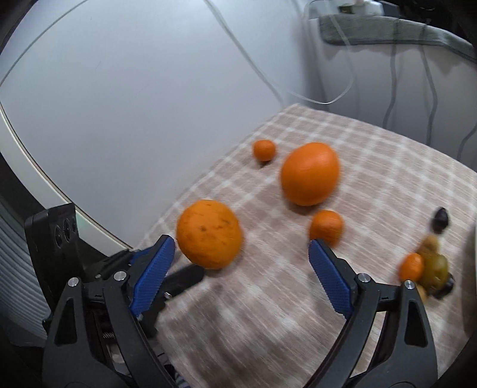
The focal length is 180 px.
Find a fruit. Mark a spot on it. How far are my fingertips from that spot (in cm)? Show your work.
Where the fingertips would meet: pixel (241, 239), depth ~ 12.9 cm
Fruit: pixel (209, 236), depth ~ 15.8 cm
Ahead = object depth - fingertip depth = 15.8 - 12.9 = 2.9 cm
Right of the fingertips ~ -2.8 cm
Down from the fingertips ~ 0.6 cm
Total distance = sqrt(ahead**2 + right**2 + down**2) = sqrt(2.9**2 + (-2.8)**2 + 0.6**2) = 4.1 cm
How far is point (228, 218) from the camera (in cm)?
17.7
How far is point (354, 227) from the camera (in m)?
0.164
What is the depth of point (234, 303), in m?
0.158
